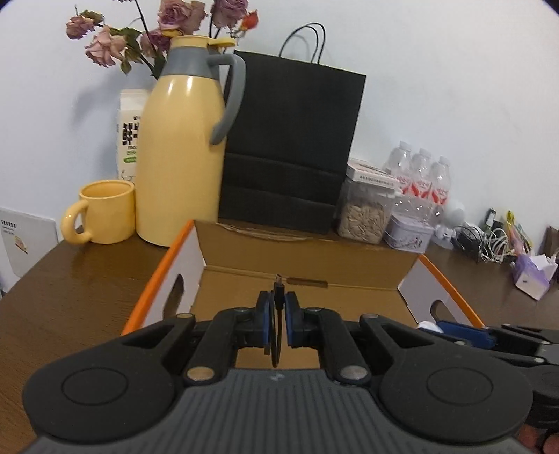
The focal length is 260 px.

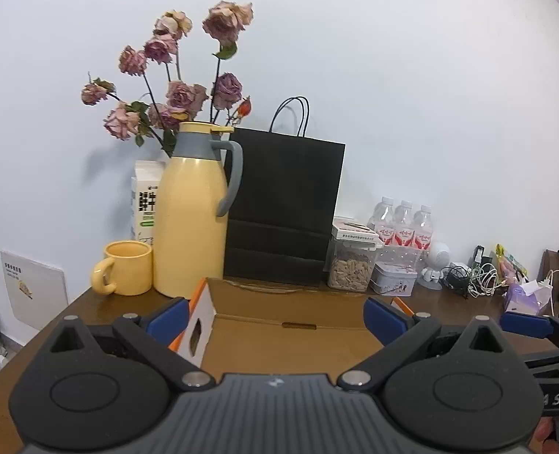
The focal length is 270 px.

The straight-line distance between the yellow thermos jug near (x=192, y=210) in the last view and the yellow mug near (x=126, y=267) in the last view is 0.156m.
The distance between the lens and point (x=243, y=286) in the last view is 0.417m.
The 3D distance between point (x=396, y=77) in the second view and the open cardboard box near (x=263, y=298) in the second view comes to 0.666m.
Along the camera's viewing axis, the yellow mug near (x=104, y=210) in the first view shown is 0.316m out.
